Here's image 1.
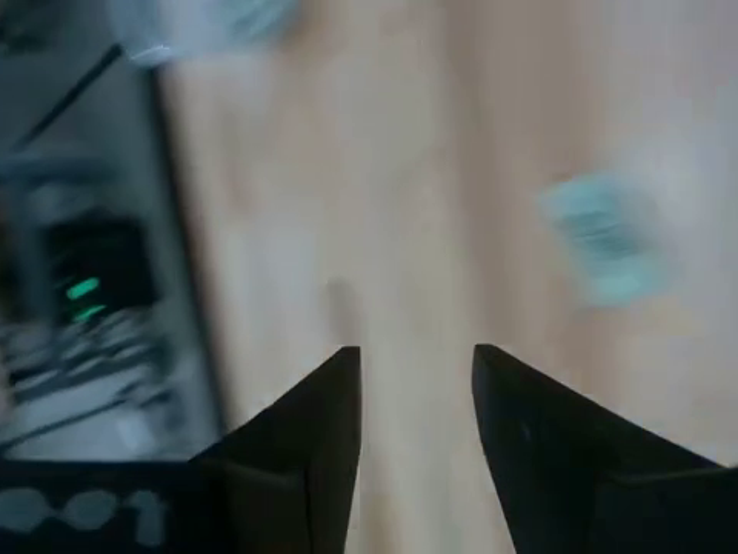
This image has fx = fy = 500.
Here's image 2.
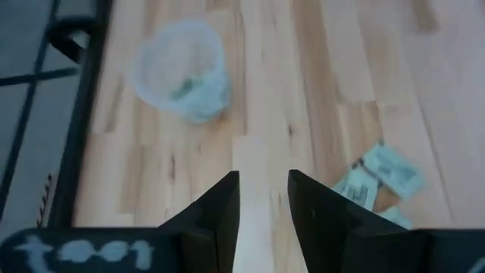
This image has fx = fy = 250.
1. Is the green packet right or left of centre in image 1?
right
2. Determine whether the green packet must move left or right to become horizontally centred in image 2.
left
